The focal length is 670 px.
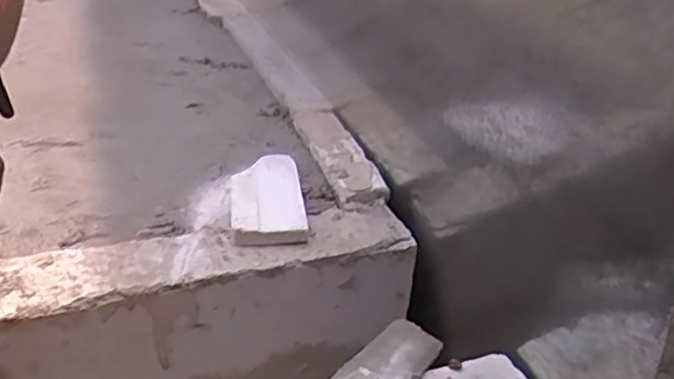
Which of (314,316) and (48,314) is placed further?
(314,316)

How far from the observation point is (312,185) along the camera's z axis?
1014mm

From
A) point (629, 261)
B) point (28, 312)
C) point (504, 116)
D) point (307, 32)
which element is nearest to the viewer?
point (629, 261)

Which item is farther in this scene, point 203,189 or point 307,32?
point 307,32

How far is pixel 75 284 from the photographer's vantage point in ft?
2.521

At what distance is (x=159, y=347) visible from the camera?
0.823 m

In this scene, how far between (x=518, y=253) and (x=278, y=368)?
0.374 meters

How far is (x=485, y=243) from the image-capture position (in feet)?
2.670

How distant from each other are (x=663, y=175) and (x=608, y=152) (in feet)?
0.280

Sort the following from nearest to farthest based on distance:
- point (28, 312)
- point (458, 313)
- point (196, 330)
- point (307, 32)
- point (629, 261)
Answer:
point (629, 261) → point (28, 312) → point (196, 330) → point (458, 313) → point (307, 32)

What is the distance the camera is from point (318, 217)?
922 millimetres

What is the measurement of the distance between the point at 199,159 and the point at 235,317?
1.063 ft

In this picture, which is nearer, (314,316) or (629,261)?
(629,261)

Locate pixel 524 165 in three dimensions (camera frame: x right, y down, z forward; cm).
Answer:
(17.1, -2.2, 61.2)

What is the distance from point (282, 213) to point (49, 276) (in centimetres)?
29.2

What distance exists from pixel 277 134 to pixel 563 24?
2.246ft

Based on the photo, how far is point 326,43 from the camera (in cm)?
139.4

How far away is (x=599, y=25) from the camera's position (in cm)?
41.4

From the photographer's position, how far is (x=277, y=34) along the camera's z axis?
4.959 feet

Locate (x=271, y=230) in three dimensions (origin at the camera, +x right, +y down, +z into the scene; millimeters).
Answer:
(-83, 53, 853)

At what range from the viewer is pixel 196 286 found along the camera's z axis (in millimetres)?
813

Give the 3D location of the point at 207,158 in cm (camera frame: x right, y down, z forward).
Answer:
(-20.7, -5.0, 106.8)

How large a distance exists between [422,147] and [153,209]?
0.388 m
